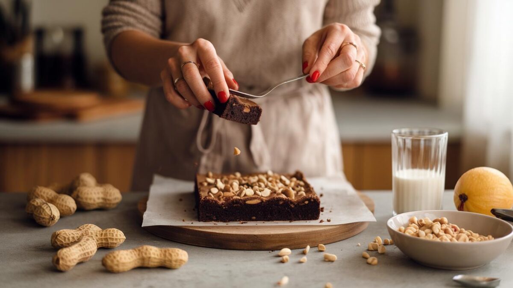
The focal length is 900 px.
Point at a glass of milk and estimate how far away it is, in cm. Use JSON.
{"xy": [417, 169], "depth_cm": 125.6}
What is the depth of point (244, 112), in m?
1.213
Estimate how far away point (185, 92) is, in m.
1.208
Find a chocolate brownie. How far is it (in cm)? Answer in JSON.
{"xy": [256, 197], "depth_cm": 120.5}
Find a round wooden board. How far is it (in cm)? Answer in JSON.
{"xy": [258, 233], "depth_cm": 114.6}
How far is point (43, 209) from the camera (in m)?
1.199
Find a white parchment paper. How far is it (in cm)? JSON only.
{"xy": [183, 203], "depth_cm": 128.5}
